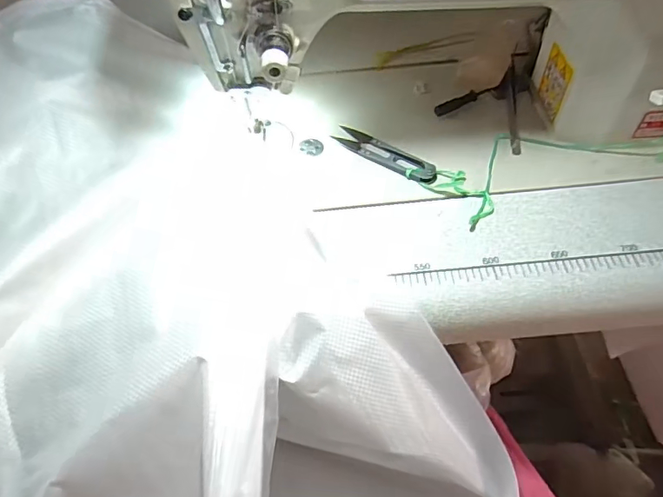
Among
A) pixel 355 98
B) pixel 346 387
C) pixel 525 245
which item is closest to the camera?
pixel 346 387

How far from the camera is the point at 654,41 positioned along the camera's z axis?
32.5cm

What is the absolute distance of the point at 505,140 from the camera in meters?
0.414

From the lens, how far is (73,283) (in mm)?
338

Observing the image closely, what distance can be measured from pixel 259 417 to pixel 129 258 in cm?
14.9

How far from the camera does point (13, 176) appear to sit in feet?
1.103

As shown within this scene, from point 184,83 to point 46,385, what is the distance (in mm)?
277

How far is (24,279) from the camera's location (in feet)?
1.051

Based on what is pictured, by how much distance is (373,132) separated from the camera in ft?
1.419

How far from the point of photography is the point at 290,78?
36.3 cm

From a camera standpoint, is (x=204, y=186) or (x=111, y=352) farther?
(x=204, y=186)

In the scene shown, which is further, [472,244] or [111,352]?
[472,244]

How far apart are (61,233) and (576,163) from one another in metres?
0.394

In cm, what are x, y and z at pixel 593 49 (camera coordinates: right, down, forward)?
(18.6, -14.2, 34.6)

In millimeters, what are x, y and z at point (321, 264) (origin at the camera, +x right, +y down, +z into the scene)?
(-7, 12, 350)

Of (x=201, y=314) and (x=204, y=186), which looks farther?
(x=204, y=186)

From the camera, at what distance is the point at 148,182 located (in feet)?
1.202

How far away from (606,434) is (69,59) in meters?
0.943

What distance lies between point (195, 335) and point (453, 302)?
17.2 cm

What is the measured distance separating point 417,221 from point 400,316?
0.267 ft

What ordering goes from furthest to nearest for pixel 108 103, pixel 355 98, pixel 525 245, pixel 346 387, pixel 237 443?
1. pixel 355 98
2. pixel 108 103
3. pixel 525 245
4. pixel 346 387
5. pixel 237 443

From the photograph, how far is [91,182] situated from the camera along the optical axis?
353mm

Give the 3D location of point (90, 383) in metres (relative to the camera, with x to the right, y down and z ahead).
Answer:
(-0.157, 0.088, 0.318)
